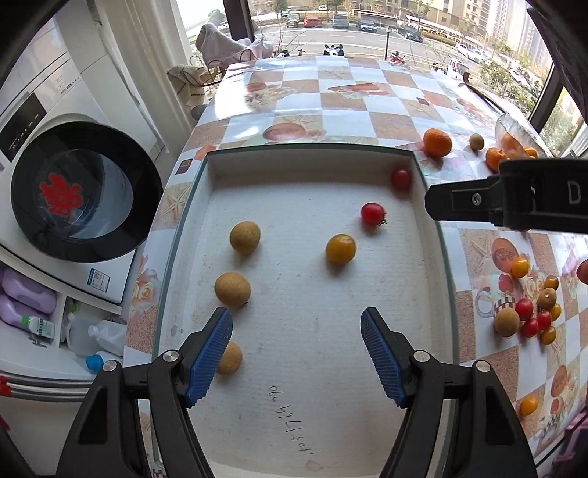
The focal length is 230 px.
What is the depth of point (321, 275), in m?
0.174
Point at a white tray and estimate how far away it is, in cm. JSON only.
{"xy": [297, 334], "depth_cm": 15.6}
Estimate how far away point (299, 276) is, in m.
0.175
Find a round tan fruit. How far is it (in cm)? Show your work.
Location: (231, 288)
Endpoints: (232, 272), (232, 306)
Span in pixels = 306 − 272 = 34 px
Actual span ≈ 2.4 cm
Depth = focal length × actual span / span in pixels = 230 × 2.4 / 34 = 16.2 cm
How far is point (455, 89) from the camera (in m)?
0.310
